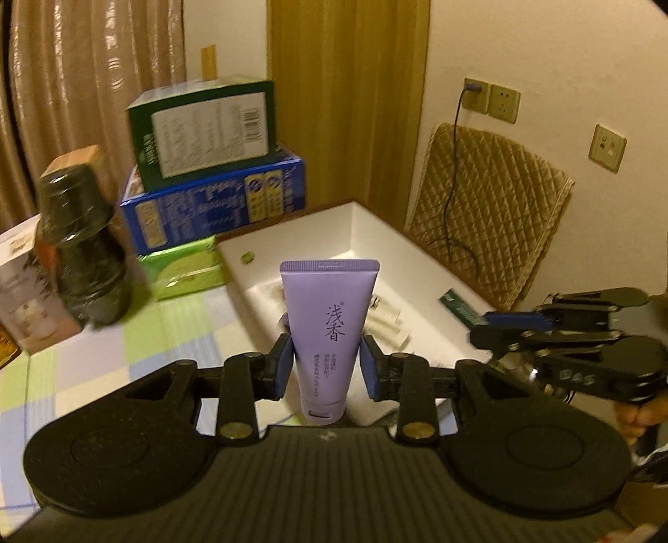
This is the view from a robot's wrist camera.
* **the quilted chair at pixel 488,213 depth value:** 73.1 cm
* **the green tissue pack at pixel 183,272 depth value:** 45.4 cm
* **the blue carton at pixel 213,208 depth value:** 42.6 cm
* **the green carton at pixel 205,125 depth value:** 35.6 cm
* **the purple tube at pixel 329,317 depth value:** 13.5 cm
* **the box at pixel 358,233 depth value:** 54.3 cm
